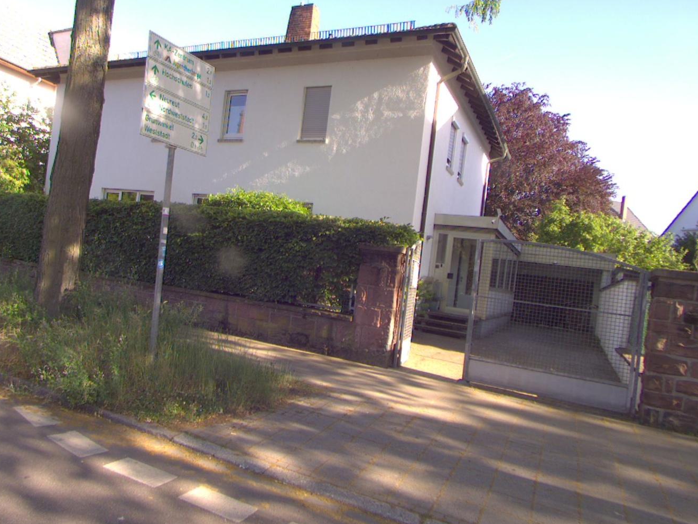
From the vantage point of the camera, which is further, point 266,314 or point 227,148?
point 227,148

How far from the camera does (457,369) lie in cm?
879

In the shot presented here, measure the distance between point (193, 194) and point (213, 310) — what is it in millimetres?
7404

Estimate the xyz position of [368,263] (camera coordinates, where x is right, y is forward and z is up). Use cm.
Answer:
(28, 807, -2)

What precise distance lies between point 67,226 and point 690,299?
749 centimetres

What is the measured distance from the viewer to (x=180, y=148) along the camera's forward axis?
552 cm

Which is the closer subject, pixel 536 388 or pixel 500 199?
pixel 536 388

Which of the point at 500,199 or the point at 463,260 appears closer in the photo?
the point at 463,260

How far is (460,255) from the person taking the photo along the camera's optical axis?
16705 millimetres

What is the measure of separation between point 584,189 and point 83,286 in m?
45.2

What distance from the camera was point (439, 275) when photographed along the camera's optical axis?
14979mm

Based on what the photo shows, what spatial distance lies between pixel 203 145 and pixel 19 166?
15994mm

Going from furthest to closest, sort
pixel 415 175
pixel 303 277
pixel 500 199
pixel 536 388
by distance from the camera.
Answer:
pixel 500 199 → pixel 415 175 → pixel 303 277 → pixel 536 388

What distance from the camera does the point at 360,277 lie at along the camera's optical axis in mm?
8133

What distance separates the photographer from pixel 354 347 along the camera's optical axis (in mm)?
8093

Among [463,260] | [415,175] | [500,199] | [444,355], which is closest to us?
[444,355]

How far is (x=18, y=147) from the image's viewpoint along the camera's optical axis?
1813cm

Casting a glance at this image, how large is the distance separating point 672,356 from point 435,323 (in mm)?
7417

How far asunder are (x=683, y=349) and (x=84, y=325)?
23.6 feet

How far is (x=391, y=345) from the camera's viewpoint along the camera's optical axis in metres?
7.98

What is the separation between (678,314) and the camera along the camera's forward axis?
6.61m

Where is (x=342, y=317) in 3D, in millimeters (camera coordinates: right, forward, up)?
(-116, 8180, -836)

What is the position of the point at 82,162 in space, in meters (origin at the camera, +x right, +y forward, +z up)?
(-3.28, 6.12, 1.18)
